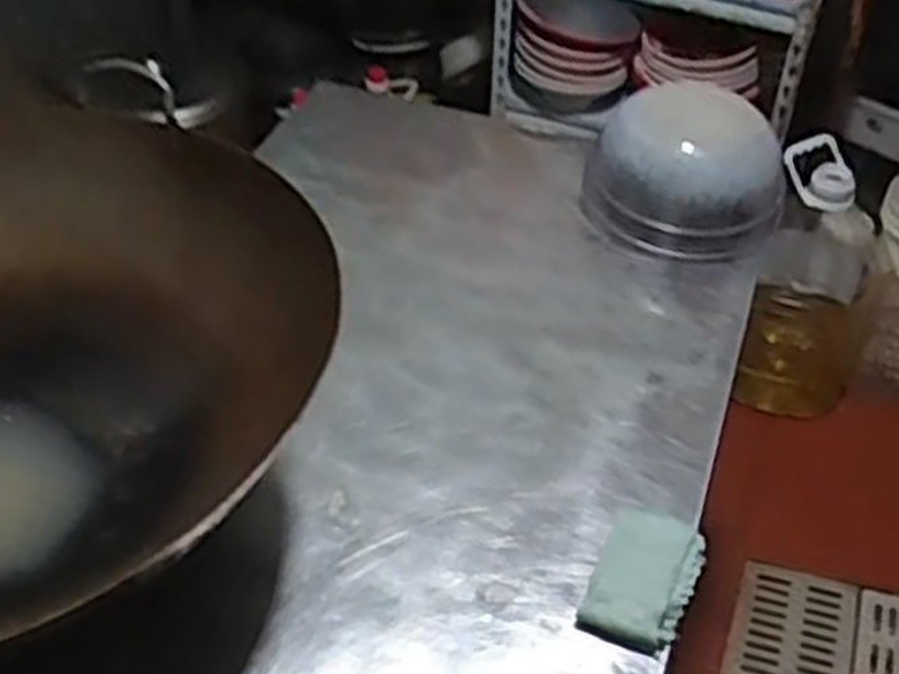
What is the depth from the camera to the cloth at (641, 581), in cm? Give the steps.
Opposite edges: (671, 515), (617, 644)
Real span across the view ≈ 11.0 cm
Span in the image = √((671 - 617)² + (644 - 515)²) = 140 px
Focal length ≈ 1070 px
Depth = focal length × real span / span in the image = 1070 × 11.0 / 140 = 84.1 cm
